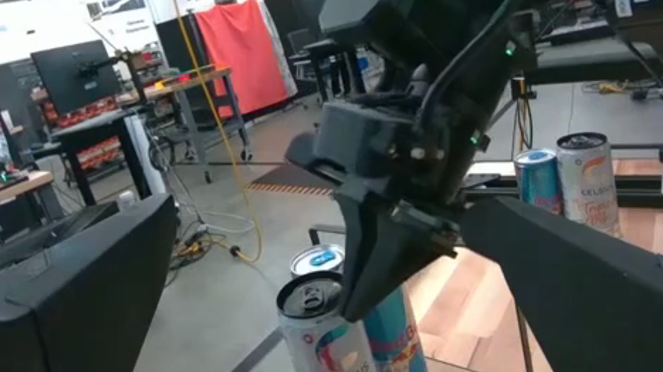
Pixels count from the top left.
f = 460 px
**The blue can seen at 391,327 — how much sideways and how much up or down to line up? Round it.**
Right by 7 cm; down by 21 cm

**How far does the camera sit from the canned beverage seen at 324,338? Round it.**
31 cm

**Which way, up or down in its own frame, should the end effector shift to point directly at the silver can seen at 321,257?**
Down

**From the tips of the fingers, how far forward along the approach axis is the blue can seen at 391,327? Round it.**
19 cm

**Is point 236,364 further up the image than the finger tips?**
No

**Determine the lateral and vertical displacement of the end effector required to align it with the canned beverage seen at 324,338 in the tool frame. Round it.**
Right by 1 cm; down by 18 cm

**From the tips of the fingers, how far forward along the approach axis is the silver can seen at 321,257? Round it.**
25 cm

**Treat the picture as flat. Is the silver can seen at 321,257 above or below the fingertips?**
Below

